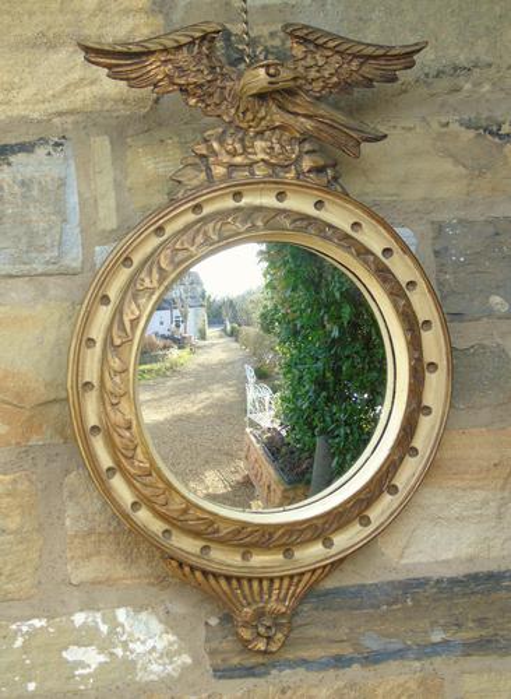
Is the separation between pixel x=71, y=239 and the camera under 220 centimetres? Yes.
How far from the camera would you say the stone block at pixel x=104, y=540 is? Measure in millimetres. 1305 millimetres.
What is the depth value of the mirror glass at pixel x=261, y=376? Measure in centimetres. 130.2 centimetres.
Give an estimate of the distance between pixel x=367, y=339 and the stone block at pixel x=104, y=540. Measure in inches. 15.6 inches.
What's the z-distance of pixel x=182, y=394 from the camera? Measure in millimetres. 1269 millimetres.
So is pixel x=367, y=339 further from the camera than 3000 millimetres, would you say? No.
